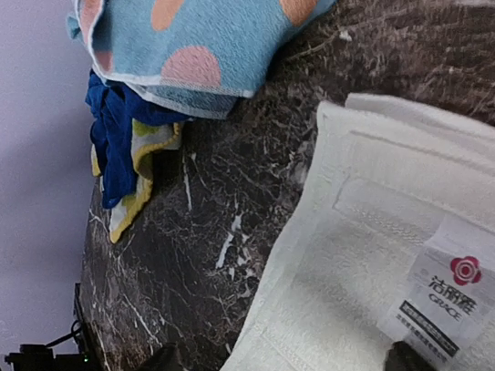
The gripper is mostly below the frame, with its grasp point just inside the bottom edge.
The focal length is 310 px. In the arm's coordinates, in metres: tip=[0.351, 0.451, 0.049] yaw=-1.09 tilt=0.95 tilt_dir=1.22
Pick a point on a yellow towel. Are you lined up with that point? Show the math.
Yellow towel: pixel (123, 211)
Where the gripper would land, going straight down: (335, 343)
Error right in the image ~ -0.281 m
Error up in the image ~ 0.087 m
Image right, in the arm's axes = (cos(yaw), sin(yaw)) = (cos(-1.09), sin(-1.09)) = (0.462, -0.887)
Image up, in the arm's axes = (-sin(yaw), cos(yaw)) = (0.887, 0.462)
Move = error right * image right + error up * image up = -0.281 * (0.462, -0.887) + 0.087 * (0.887, 0.462) = (-0.053, 0.289) m
Target = tip + move = (0.351, 0.451) + (-0.053, 0.289) = (0.298, 0.740) m
Length of the move = sqrt((-0.053)**2 + 0.289**2) = 0.294 m
Lined up (within 0.02 m)? 0.294 >= 0.02, so no
